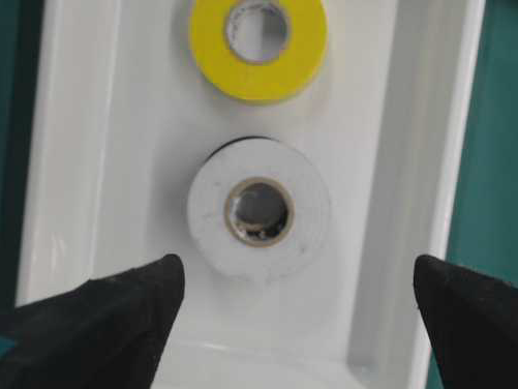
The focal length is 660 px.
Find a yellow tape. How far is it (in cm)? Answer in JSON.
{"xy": [276, 80], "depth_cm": 35.6}
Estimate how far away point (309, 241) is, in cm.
34.5
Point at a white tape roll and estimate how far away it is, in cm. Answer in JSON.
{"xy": [257, 199], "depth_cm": 36.3}
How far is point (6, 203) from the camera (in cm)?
39.5
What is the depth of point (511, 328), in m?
0.108
